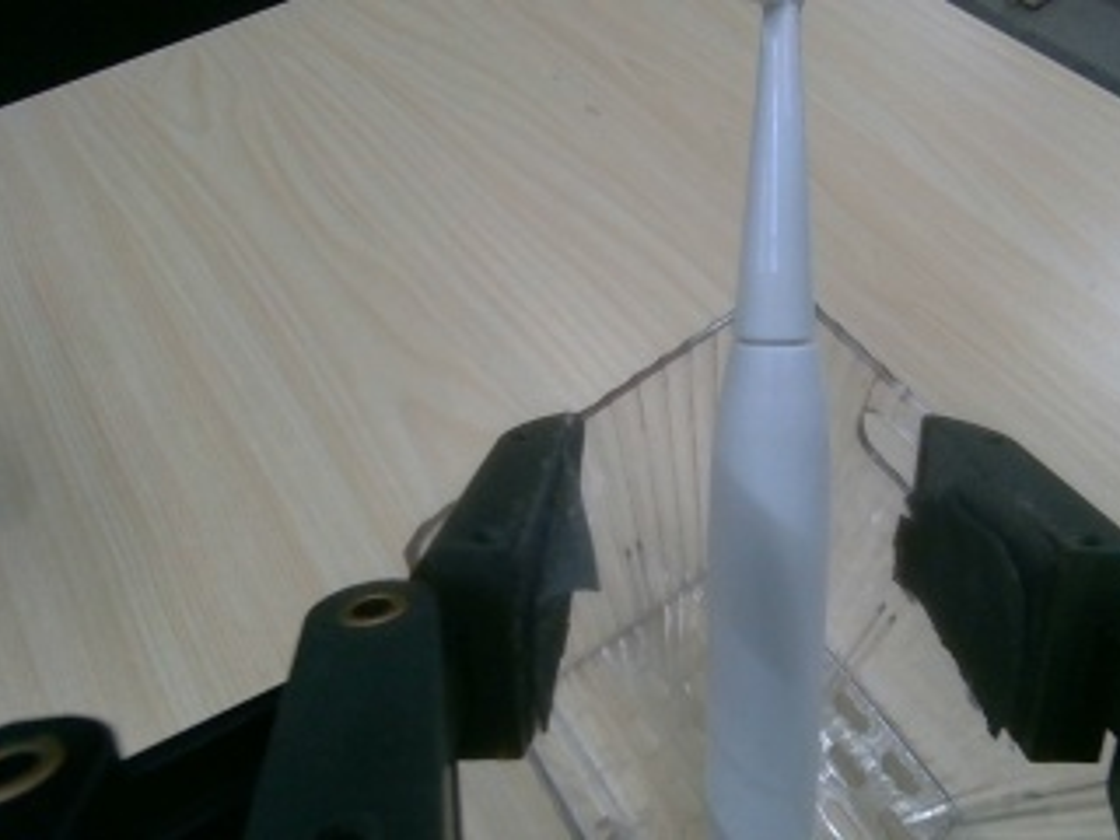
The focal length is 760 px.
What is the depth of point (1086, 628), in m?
0.07
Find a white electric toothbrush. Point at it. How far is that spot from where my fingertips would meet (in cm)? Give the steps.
Where the fingertips would meet: pixel (737, 464), depth ≈ 11.2 cm
White electric toothbrush: pixel (771, 526), depth ≈ 13.3 cm
Forward = object depth - fingertip depth = 13.3 - 11.2 = 2.1 cm
Right of the fingertips ≈ 0.8 cm
Down from the fingertips ≈ 1.2 cm
Straight-line distance = sqrt(forward^2 + right^2 + down^2) = sqrt(2.1^2 + 0.8^2 + 1.2^2) = 2.5 cm
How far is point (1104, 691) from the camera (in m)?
0.07
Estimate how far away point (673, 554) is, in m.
0.21
